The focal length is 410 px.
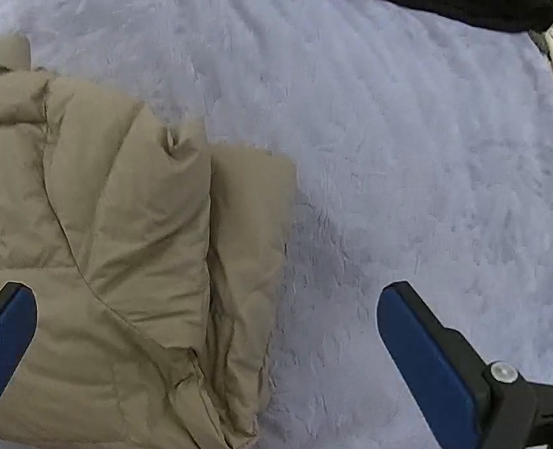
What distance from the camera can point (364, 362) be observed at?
287 millimetres

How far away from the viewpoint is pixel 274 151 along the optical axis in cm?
35.3

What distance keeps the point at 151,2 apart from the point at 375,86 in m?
0.28

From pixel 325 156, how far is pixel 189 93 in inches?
5.70

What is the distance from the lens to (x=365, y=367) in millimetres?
285

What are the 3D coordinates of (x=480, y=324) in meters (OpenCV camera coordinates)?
(0.172, 0.087, 0.305)

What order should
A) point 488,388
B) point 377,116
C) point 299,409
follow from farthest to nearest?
1. point 377,116
2. point 299,409
3. point 488,388

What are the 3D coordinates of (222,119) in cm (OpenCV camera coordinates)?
(-4.9, -9.6, 36.4)

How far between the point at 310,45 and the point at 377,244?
0.23 m

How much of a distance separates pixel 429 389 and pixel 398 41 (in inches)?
17.16

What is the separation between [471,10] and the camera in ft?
1.49

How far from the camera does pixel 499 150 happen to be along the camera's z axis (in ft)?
1.23

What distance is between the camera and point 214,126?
36.0 cm

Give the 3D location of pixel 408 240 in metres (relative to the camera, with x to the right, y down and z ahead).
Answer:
(0.110, 0.016, 0.330)

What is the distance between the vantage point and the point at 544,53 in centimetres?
45.0

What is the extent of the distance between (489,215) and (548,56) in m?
0.31

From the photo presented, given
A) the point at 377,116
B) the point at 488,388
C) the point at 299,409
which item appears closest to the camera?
the point at 488,388

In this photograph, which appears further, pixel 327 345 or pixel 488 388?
pixel 327 345

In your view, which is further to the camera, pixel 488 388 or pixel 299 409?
pixel 299 409

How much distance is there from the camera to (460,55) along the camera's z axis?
432 mm

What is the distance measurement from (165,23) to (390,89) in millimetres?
261

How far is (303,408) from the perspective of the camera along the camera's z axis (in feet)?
0.89

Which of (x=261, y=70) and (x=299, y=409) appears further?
(x=261, y=70)
